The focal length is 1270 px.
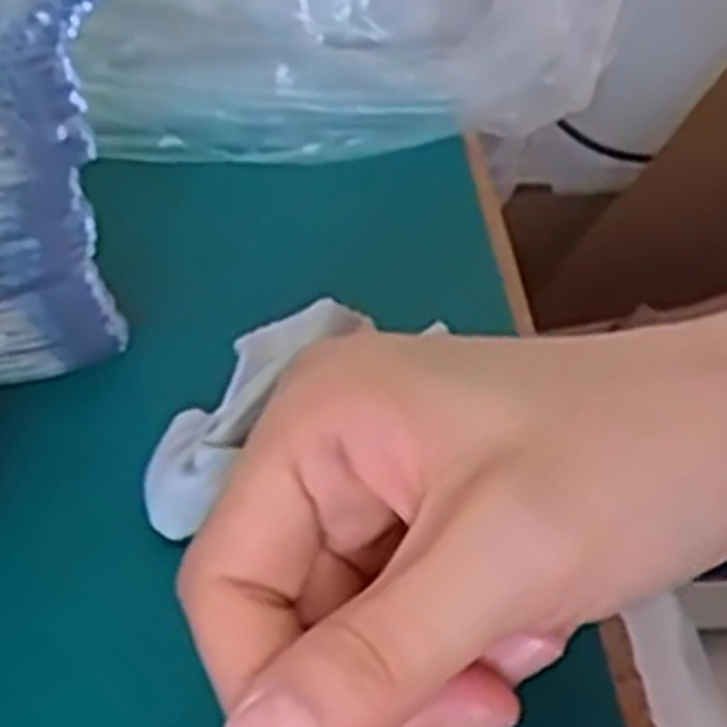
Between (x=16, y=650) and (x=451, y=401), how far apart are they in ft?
0.610

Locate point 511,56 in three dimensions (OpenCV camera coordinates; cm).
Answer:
(4.9, -10.3, 45.4)

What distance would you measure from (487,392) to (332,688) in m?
0.056

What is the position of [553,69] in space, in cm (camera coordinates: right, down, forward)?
(6.4, -9.9, 46.1)

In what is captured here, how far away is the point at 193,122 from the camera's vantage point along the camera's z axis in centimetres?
45.3

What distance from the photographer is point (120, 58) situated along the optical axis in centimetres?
46.6

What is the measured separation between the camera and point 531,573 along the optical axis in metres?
0.198

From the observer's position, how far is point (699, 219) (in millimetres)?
1137

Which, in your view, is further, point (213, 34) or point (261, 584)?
point (213, 34)

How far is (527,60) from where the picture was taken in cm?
45.5

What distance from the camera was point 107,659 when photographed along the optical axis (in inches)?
14.42

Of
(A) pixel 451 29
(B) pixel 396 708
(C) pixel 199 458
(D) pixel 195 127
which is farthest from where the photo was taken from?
(A) pixel 451 29

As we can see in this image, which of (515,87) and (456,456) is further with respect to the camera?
(515,87)

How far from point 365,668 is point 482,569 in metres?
0.024

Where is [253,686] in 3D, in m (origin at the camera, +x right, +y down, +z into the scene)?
(-0.018, 0.053, 0.204)

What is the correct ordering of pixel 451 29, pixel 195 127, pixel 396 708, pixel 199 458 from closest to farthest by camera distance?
pixel 396 708 → pixel 199 458 → pixel 195 127 → pixel 451 29

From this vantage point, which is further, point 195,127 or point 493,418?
point 195,127

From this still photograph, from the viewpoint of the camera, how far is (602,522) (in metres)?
0.200

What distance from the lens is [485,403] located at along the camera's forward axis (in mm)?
214

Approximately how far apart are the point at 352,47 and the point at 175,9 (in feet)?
0.222

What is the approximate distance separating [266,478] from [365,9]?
32.4 cm

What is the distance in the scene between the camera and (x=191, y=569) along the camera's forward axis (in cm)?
21.7
